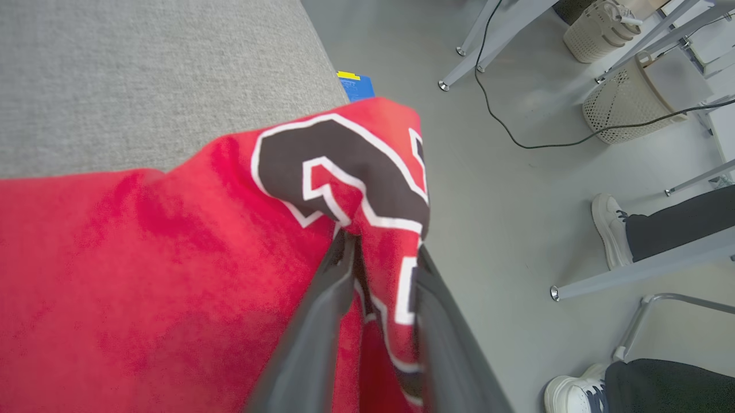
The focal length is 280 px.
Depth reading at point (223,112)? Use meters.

0.160 meters

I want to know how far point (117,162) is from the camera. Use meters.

0.123 meters

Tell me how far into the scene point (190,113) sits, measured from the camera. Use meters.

0.150 meters

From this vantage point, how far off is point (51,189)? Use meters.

0.109 meters

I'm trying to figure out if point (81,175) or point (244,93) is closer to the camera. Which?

point (81,175)

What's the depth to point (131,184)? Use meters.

0.122 meters

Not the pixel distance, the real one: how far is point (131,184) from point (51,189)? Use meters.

0.028 meters

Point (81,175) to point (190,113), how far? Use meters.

0.058 meters

